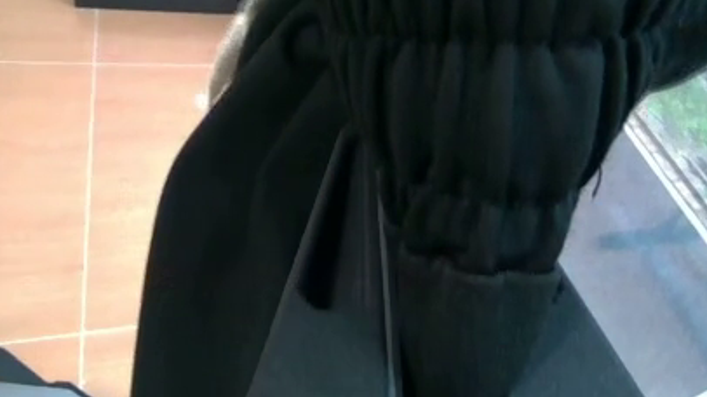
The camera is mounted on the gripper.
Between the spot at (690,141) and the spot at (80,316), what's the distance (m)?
It's about 1.22 meters.
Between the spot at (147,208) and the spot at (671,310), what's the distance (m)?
It's about 1.14 meters.
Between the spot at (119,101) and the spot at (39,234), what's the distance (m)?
It's about 0.42 meters.
